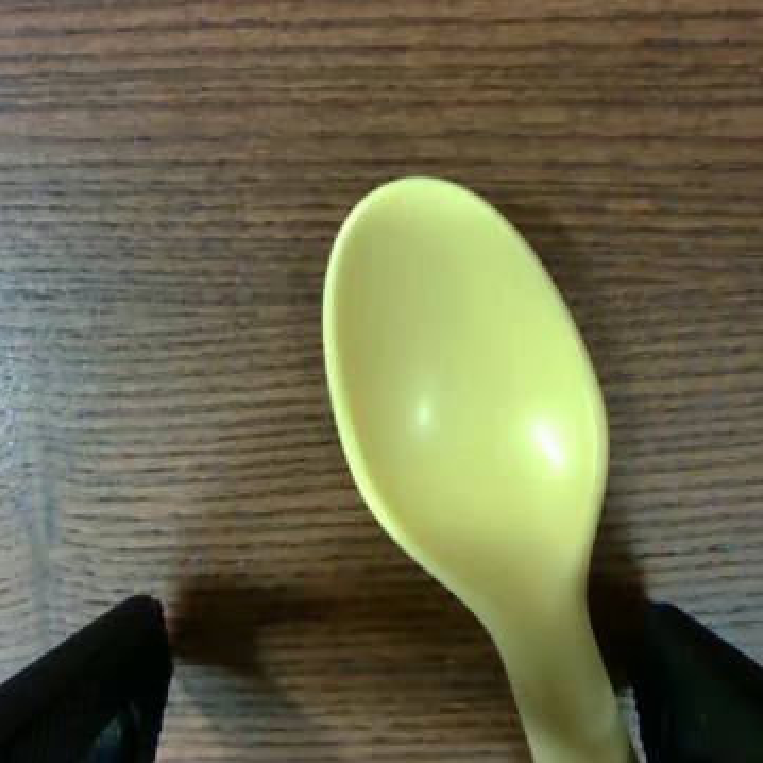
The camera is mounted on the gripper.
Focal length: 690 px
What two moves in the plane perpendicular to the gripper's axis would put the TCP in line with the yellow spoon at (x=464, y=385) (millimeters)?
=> 9 millimetres to the right, then 33 millimetres up.
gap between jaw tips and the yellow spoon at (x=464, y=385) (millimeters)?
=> 36 millimetres.
